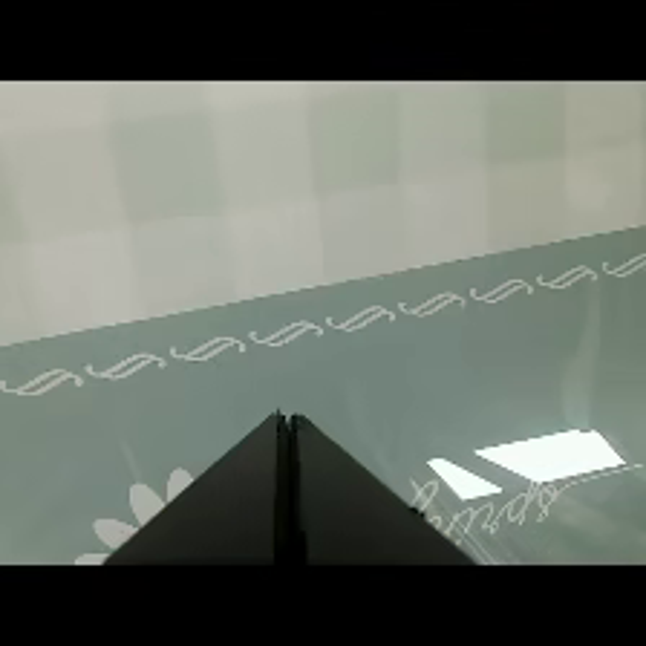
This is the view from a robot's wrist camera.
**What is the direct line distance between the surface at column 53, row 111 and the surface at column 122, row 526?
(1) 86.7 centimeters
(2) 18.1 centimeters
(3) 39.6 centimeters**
2

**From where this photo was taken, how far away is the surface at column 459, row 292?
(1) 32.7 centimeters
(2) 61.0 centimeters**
1

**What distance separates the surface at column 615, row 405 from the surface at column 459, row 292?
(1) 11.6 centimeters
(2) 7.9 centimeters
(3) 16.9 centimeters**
1

